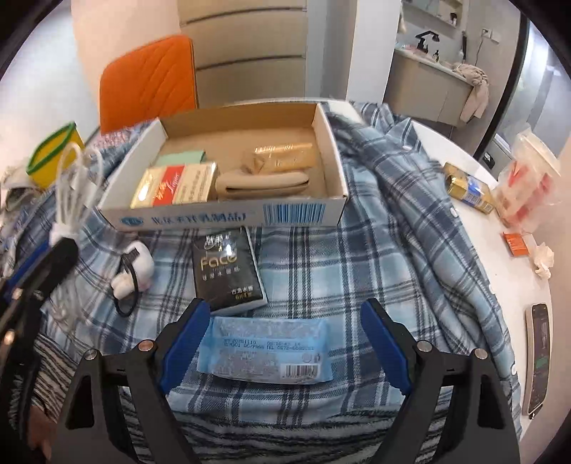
The distance from the camera to the spot at pixel <178, 176> is 19.0 cm.
From the camera's viewpoint, the closer of the spot at pixel <365, 412> and the spot at pixel <359, 261> is the spot at pixel <365, 412>.
Measured from the camera, the spot at pixel <332, 72> is 101.5 cm away.
Between the spot at pixel <360, 175> and the spot at pixel <163, 272>, the one more in the foreground is the spot at pixel <163, 272>.
The spot at pixel <359, 261> lies at a distance from the spot at pixel <178, 176> of about 18.5 cm.
In camera coordinates, the spot at pixel <135, 197> has a depth of 18.2 cm.
The Euclidean distance from the spot at pixel <163, 272> to the spot at pixel <135, 197> measures 8.5 cm.
